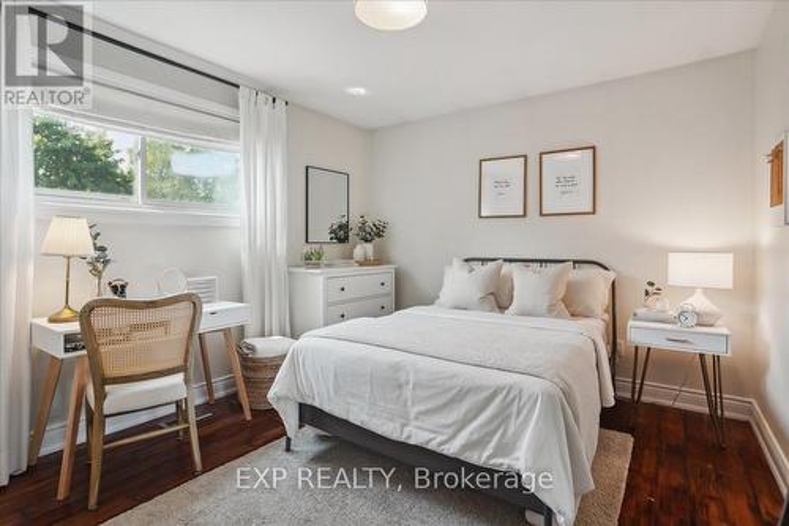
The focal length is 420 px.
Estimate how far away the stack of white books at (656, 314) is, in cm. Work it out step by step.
Edges: (632, 313), (675, 317)
Actual size ≈ 29.5 cm
Size in the image = √((675 − 632)² + (317 − 313)²) = 43 px
Depth = focal length × actual size / size in the image = 420 × 29.5 / 43 = 288.1 cm
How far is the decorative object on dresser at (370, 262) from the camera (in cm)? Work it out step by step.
Edges: (355, 262), (381, 262)
Actual size ≈ 27.9 cm
Size in the image = 381 − 355 = 26 px
Depth = focal length × actual size / size in the image = 420 × 27.9 / 26 = 450.7 cm
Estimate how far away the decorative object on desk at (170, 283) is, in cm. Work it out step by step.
Edges: (157, 281), (186, 281)
Actual size ≈ 21.2 cm
Size in the image = 186 − 157 = 29 px
Depth = focal length × actual size / size in the image = 420 × 21.2 / 29 = 307.0 cm
